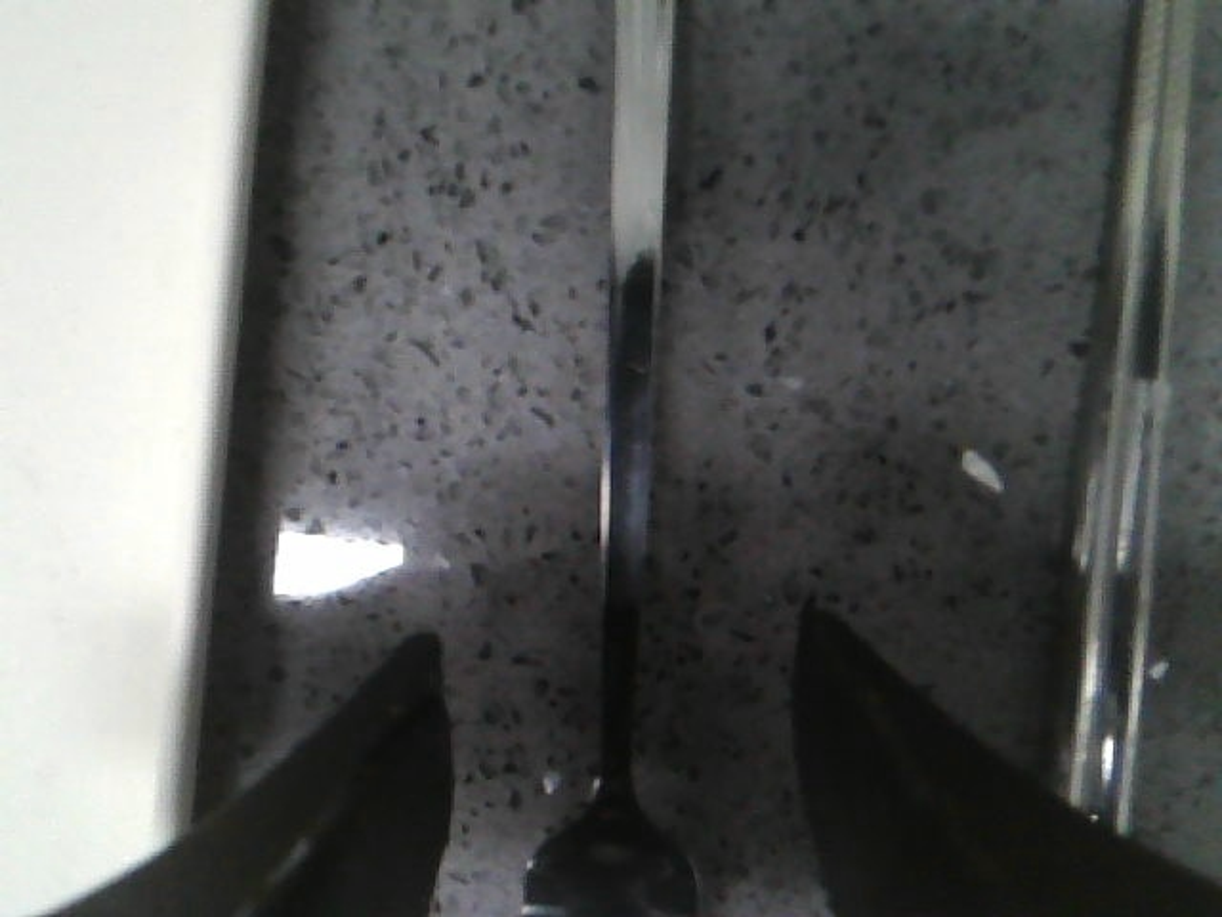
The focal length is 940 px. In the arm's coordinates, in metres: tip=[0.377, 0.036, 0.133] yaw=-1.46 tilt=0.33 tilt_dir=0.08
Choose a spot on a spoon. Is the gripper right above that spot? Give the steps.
Spoon: pixel (608, 868)
Where the gripper would land: (626, 655)
Error right in the image ≈ -0.003 m
Error up in the image ≈ -0.029 m
Image right, in the arm's axes = (cos(yaw), sin(yaw)) = (cos(-1.46), sin(-1.46)) = (0.111, -0.994)
Image up, in the arm's axes = (-sin(yaw), cos(yaw)) = (0.994, 0.111)
Move = error right × image right + error up × image up = -0.003 × (0.111, -0.994) + (-0.029) × (0.994, 0.111) = (-0.029, 0.000) m
Goal = tip + move = (0.377, 0.036) + (-0.029, 0.000) = (0.348, 0.036) m
Distance to move = √((-0.029)² + 0.000²) = 0.029 m
Lined up (within 0.02 m)? 0.029 ≥ 0.02, so no
